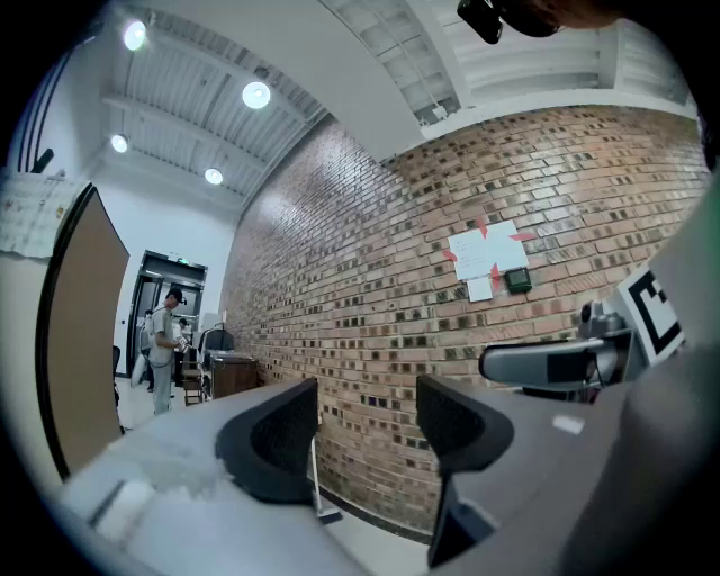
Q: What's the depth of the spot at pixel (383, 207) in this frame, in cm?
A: The spot at pixel (383, 207) sits about 97.1 cm away.
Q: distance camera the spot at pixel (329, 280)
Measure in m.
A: 1.134 m.
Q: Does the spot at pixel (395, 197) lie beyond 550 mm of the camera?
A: Yep
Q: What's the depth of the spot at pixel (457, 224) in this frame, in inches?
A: That's 27.1 in.
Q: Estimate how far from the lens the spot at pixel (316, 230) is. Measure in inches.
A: Estimated at 54.0 in.
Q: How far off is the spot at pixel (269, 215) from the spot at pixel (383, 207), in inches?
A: Roughly 90.9 in.
